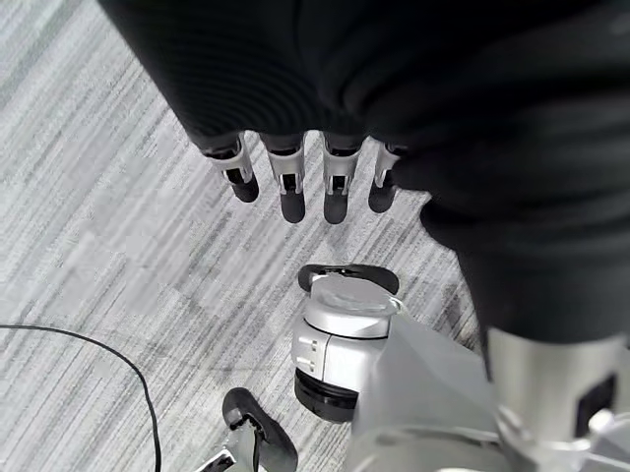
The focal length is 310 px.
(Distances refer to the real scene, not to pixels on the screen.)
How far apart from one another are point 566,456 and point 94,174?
27.58 inches

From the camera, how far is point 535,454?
3.52 inches

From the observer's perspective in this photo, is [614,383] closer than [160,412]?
Yes

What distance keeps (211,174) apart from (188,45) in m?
0.52

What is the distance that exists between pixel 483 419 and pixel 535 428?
52 mm

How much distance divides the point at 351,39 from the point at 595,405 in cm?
10.1

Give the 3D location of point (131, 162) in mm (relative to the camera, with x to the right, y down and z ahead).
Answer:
(-344, -162, 552)

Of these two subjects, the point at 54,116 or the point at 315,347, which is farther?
the point at 54,116

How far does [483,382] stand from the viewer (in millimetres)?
154

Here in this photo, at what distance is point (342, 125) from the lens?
0.09 m

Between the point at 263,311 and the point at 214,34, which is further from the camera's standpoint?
the point at 263,311

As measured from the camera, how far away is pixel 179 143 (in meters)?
0.55

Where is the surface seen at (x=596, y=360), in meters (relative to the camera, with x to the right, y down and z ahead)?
(0.062, 0.025, 0.070)

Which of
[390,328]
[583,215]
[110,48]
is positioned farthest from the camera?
[110,48]

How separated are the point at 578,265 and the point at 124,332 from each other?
0.67m

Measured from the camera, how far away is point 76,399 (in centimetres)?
56.8

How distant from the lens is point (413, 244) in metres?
0.57

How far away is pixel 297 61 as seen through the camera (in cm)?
6.6

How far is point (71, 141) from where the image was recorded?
55.4 cm

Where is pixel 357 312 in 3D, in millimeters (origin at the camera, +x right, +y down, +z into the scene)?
(29, 50, 257)

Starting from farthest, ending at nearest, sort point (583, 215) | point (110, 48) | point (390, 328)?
point (110, 48) > point (390, 328) > point (583, 215)

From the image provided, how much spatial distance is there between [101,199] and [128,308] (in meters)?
0.20

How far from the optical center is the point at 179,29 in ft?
0.21
